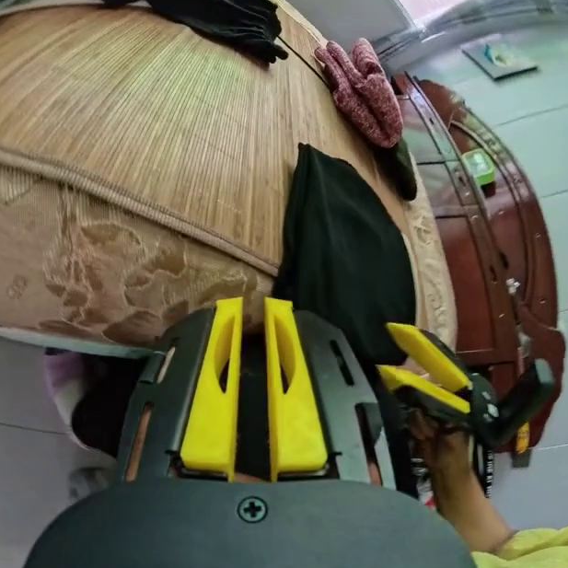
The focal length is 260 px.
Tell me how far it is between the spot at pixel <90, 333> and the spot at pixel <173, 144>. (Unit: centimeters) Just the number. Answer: 19.1
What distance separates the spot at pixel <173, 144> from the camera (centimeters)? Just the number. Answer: 21.3
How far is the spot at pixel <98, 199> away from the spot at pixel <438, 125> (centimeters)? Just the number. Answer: 183.0
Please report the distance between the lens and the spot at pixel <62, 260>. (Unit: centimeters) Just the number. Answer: 14.5
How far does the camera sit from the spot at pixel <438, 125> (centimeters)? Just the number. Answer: 129.6
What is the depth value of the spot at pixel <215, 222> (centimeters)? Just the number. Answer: 22.5
